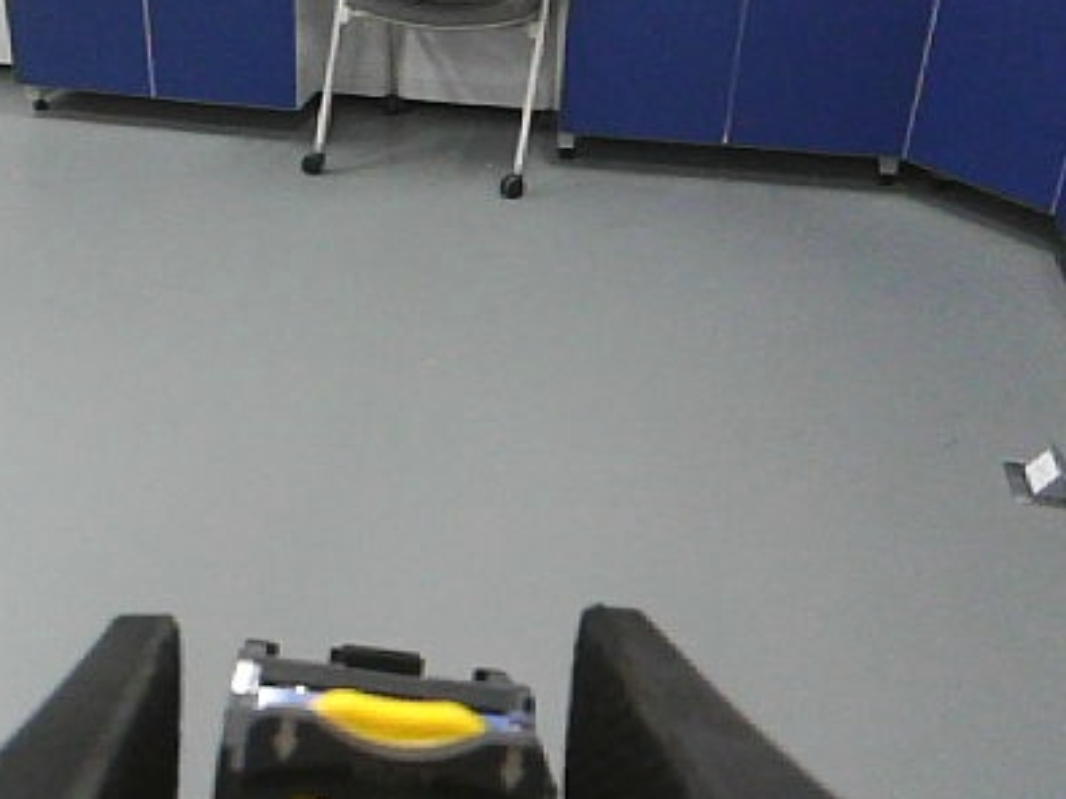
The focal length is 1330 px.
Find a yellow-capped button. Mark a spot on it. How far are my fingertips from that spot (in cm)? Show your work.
Where the fingertips would meet: pixel (374, 712), depth ≈ 12.0 cm
Yellow-capped button: pixel (415, 725), depth ≈ 11.8 cm
Forward = object depth - fingertip depth = 11.8 - 12.0 = -0.2 cm
Right of the fingertips ≈ 0.4 cm
Down from the fingertips ≈ 0.1 cm
Distance = sqrt(forward^2 + right^2 + down^2) = sqrt((-0.2)^2 + 0.4^2 + 0.1^2) = 0.5 cm
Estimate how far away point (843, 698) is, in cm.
159.7
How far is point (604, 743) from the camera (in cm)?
10.2
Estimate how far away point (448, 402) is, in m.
2.206
